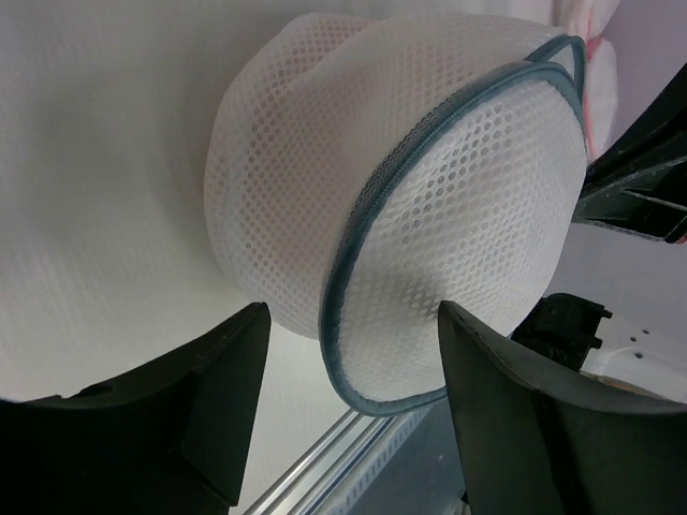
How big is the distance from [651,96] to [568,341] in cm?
41.8

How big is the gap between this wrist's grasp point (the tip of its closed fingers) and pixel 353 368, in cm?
2.0

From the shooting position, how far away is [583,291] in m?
0.805

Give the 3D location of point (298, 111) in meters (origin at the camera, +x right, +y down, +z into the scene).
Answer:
(-0.018, -0.054, 0.152)

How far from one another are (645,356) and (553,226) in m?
0.391

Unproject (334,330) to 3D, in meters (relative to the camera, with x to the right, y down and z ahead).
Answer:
(-0.005, 0.024, 0.137)

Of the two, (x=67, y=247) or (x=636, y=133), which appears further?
(x=636, y=133)

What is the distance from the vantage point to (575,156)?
0.553ft

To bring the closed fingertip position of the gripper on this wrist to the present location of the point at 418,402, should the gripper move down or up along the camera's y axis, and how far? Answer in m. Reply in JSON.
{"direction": "down", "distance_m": 0.045}

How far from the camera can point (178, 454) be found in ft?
0.245

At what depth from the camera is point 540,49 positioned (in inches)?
5.28

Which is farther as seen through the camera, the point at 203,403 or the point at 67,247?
the point at 67,247

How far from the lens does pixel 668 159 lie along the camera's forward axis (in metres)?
0.221

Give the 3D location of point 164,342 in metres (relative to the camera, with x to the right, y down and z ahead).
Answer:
(-0.093, 0.043, 0.211)

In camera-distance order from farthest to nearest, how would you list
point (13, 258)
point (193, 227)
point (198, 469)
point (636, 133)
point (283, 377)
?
point (283, 377) → point (636, 133) → point (193, 227) → point (13, 258) → point (198, 469)

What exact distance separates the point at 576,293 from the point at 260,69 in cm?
82.4

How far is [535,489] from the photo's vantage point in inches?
2.77

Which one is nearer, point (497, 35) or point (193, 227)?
point (497, 35)

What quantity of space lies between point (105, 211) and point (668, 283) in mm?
842

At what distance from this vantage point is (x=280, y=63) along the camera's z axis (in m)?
0.160

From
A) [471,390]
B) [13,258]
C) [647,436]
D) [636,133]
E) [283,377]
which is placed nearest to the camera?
[647,436]

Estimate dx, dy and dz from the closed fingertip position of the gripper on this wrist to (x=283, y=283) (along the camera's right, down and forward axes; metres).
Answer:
(-0.026, -0.009, 0.010)

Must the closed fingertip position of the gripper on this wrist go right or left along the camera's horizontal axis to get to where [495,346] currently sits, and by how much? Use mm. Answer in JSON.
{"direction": "right", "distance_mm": 34}

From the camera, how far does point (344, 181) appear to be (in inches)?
5.33

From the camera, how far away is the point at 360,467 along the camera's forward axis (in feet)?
1.418

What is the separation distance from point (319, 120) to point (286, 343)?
0.179m
